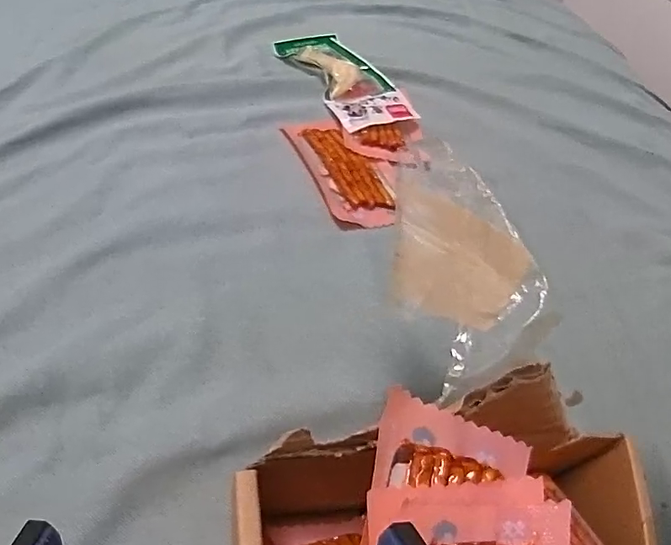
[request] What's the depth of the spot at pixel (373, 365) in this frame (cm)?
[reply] 27.4 centimeters
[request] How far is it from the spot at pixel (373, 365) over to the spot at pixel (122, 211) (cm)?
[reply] 18.3 centimeters
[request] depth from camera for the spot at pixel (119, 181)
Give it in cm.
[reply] 33.0 centimeters
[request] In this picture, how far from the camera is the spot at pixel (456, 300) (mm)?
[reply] 184 millimeters
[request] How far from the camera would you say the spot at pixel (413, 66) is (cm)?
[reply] 48.4 centimeters
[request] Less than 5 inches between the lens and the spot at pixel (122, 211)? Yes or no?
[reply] no
